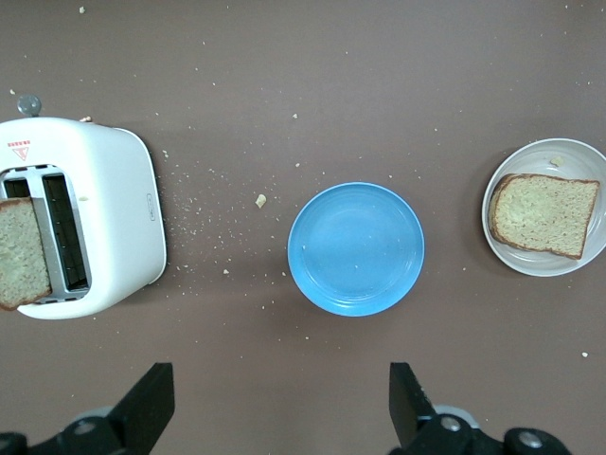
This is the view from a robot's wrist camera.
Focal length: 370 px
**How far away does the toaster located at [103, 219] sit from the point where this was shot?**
395 millimeters

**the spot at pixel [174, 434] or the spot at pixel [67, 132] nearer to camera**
The spot at pixel [67, 132]

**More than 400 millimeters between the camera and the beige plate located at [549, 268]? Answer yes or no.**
Yes

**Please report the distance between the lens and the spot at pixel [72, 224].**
421 millimeters

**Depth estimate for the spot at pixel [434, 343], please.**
574 millimeters

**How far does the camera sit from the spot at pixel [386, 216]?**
536 millimeters

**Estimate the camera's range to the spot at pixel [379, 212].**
535 millimeters

